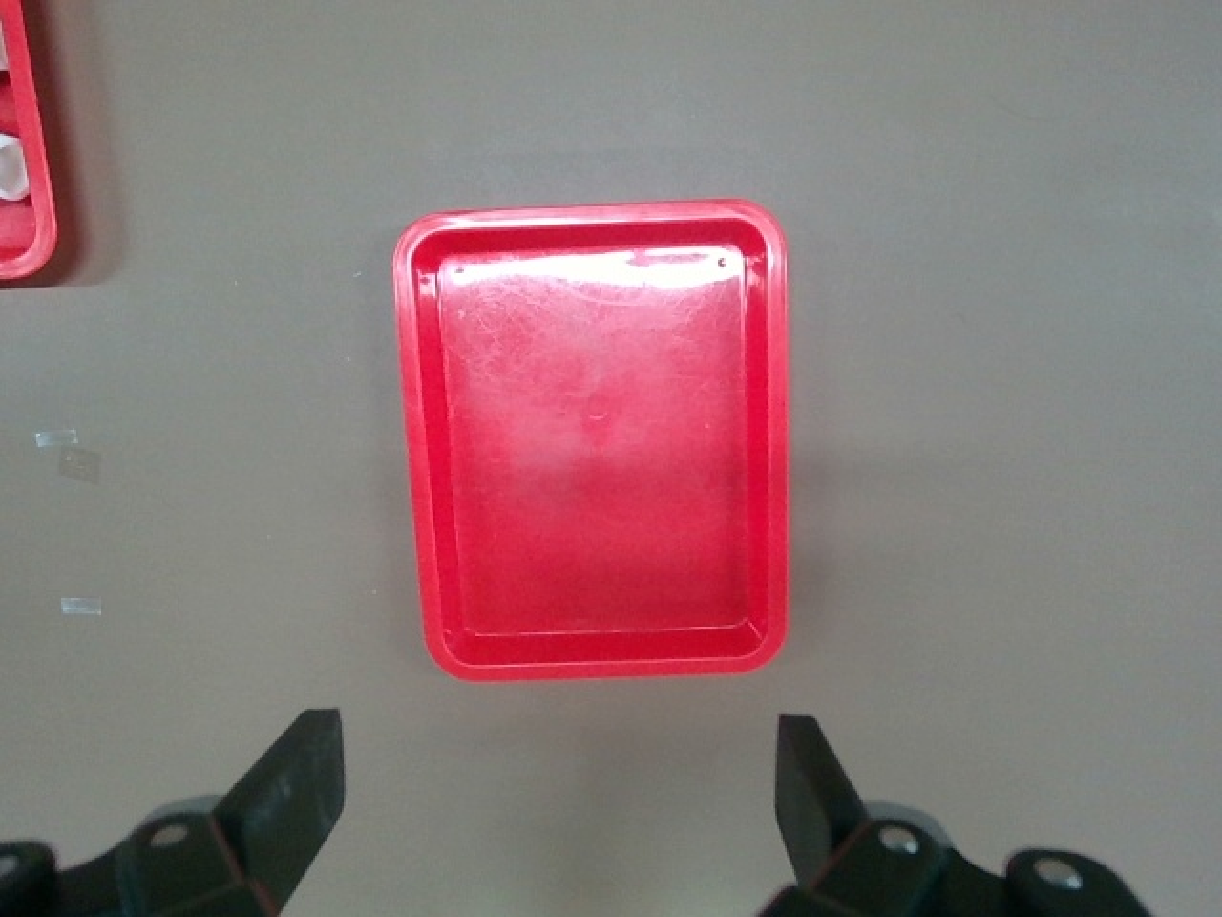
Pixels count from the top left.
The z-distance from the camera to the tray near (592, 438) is 54 cm.
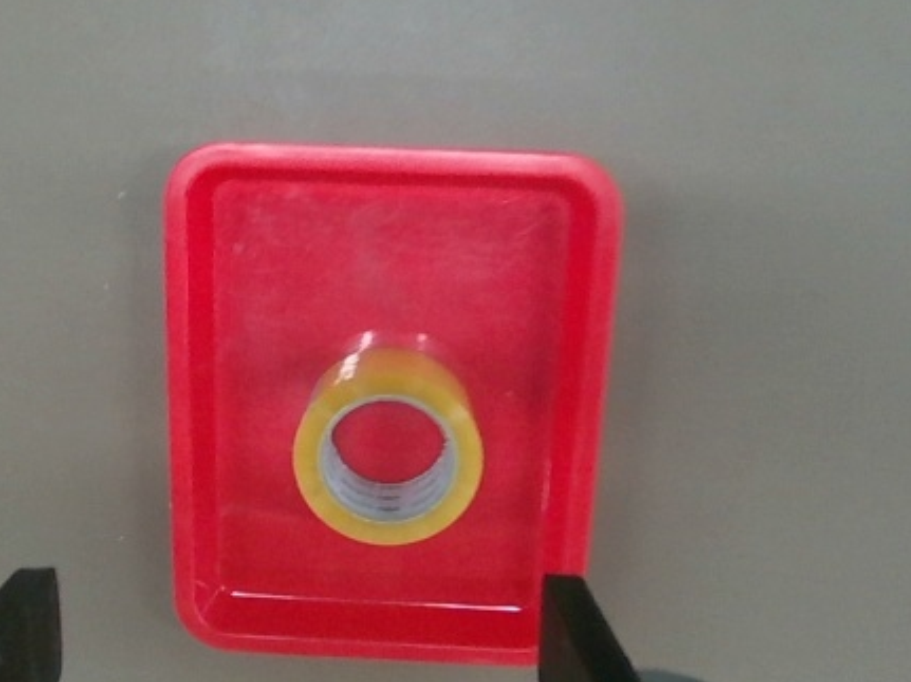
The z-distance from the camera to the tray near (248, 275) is 51 cm.
